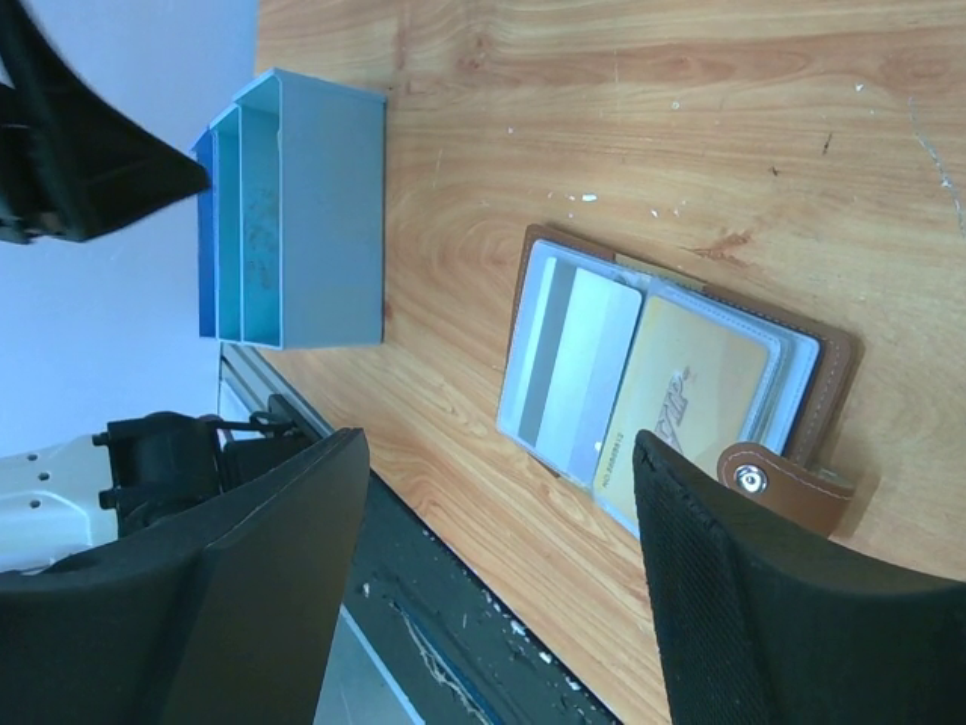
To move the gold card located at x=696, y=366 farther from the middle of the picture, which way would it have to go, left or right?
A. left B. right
B. right
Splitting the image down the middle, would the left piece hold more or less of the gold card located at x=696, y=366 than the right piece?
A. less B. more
A. less
